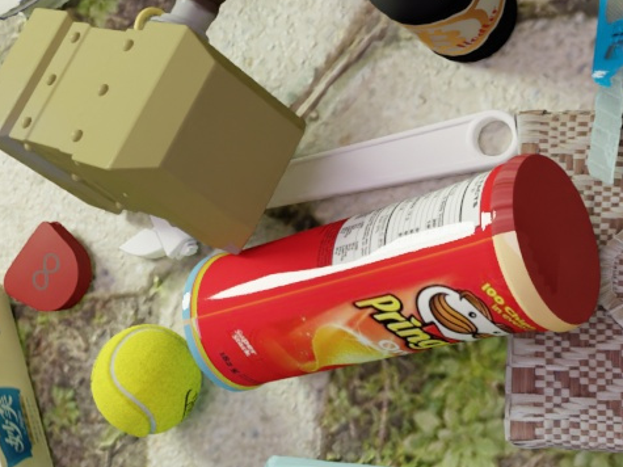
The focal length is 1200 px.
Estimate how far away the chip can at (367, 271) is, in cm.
63.3
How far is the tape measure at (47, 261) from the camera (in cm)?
79.0
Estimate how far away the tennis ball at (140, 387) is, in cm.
72.1
